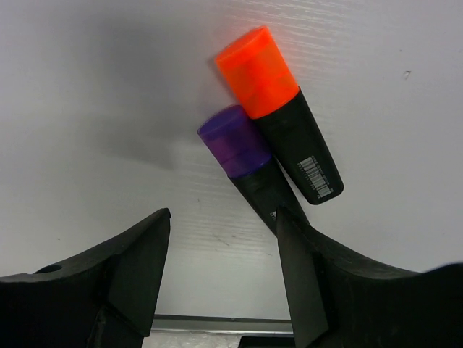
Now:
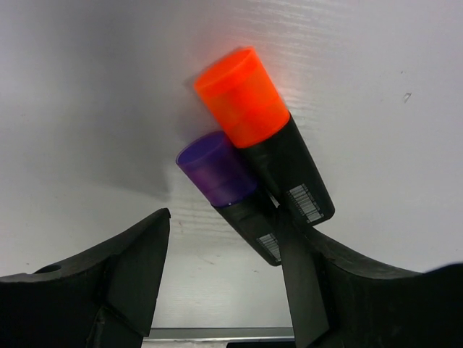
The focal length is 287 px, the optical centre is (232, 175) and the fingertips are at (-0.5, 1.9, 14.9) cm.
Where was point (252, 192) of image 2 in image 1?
[266, 163]
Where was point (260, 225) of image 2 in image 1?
[274, 198]
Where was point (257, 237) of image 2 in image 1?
[270, 211]
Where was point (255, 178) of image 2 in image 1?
[269, 149]
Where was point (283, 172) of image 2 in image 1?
[294, 143]
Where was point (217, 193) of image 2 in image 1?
[233, 164]
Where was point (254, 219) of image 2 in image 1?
[268, 191]
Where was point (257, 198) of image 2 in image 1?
[271, 170]
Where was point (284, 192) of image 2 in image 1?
[295, 164]
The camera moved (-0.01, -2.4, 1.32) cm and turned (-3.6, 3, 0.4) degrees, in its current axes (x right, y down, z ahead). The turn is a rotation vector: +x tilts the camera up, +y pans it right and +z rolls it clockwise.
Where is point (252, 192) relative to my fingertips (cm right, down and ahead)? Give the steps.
Match in image 1: (266, 163)
Lens distortion: small
With the camera's turn undone = (266, 163) rotated by (3.6, -3, -0.4) degrees = (251, 145)
Parallax in y = 145 - 192 = -47 px
Pixels from centre = 145 - 175 = -30 px
Depth = (focal length * move down - pixels from centre * move ahead) / parallax = (287 * (-2.4) - (-30) * 1.32) / (-47) = (-688.8 - (-39.6)) / (-47) = -649.2 / (-47) = 13.8 cm
Right of the camera = (x - centre x) * depth / focal length = (252 - 232) * 13.8 / 287 = 1.0 cm
Down from the camera = (y - centre y) * depth / focal length = (192 - 175) * 13.8 / 287 = 0.8 cm
Offset = (right, down, depth) - fingertips = (1.0, 0.8, 13.8) - (-0.5, 1.9, 14.9) = (1.5, -1.1, -1.1) cm
Between the fingers? maybe
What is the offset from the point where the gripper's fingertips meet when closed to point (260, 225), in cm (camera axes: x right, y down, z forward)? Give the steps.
Match in image 1: (274, 198)
Lens distortion: small
With the camera's turn undone = (274, 198) rotated by (3.6, -3, -0.4) degrees = (259, 180)
Parallax in y = 180 - 225 = -45 px
Pixels from centre = 180 - 175 = 5 px
Depth = (focal length * move down - pixels from centre * move ahead) / parallax = (287 * (-2.4) - 5 * 1.32) / (-45) = (-688.8 - 6.6) / (-45) = -695.4 / (-45) = 15.5 cm
Right of the camera = (x - centre x) * depth / focal length = (260 - 232) * 15.5 / 287 = 1.5 cm
Down from the camera = (y - centre y) * depth / focal length = (225 - 175) * 15.5 / 287 = 2.7 cm
Offset = (right, down, depth) - fingertips = (1.5, 2.7, 15.5) - (-0.5, 1.9, 14.9) = (2.0, 0.8, 0.6) cm
Between the fingers? maybe
